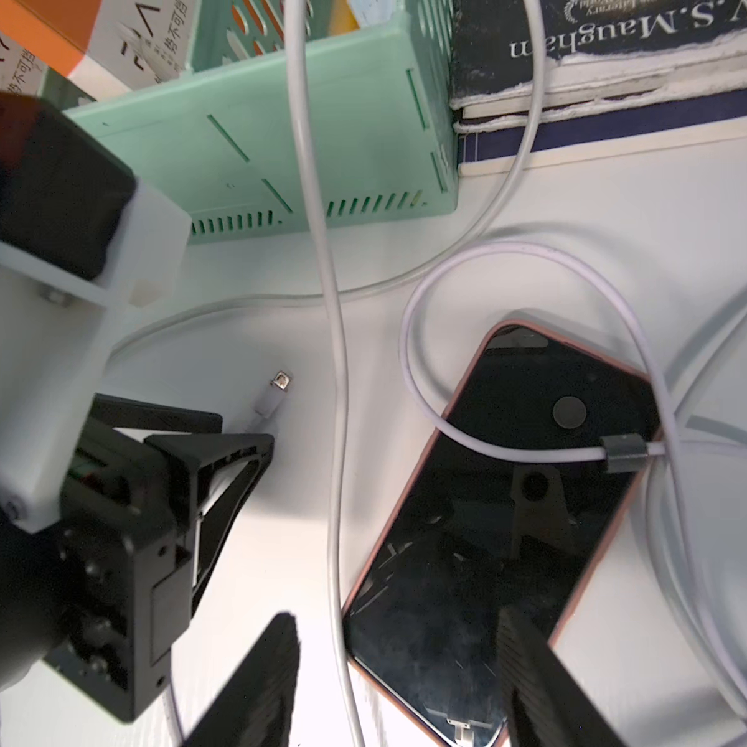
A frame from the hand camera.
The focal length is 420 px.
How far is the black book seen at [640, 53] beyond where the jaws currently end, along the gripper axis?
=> Approximately 13.8 cm.
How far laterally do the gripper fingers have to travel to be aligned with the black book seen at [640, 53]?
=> Right: 9.7 cm.
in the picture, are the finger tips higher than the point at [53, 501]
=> No.
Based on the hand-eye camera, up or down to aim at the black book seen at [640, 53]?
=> Up.
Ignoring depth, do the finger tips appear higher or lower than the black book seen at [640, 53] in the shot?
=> Lower.
